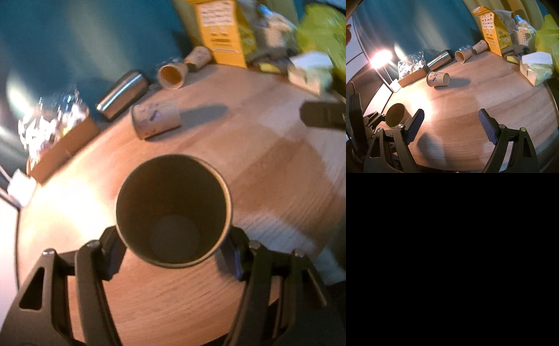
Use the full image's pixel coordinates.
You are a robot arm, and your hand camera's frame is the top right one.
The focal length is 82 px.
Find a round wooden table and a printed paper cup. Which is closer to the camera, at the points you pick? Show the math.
Round wooden table: at (479, 99), depth ≈ 22.8 cm
Printed paper cup: at (438, 79), depth ≈ 32.4 cm
Compare the depths: 22.8 < 32.4
Answer: round wooden table
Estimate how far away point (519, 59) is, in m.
0.21
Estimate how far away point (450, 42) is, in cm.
49.0
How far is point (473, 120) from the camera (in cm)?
19.0
